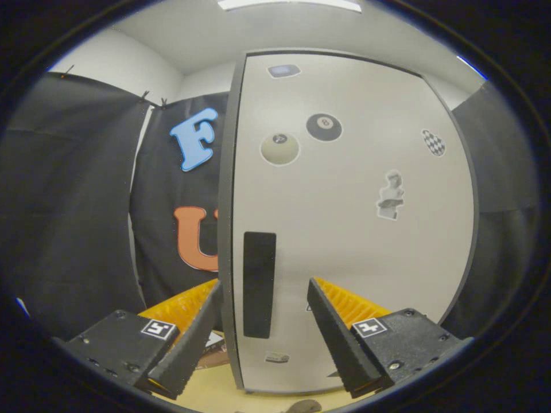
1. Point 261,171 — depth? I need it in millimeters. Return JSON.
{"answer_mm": 245}
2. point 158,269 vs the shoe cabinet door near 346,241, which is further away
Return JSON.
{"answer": "point 158,269"}
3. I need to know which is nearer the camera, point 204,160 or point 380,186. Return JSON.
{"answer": "point 380,186"}
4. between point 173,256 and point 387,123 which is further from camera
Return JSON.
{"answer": "point 173,256"}
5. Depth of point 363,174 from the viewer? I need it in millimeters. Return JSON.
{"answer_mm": 227}
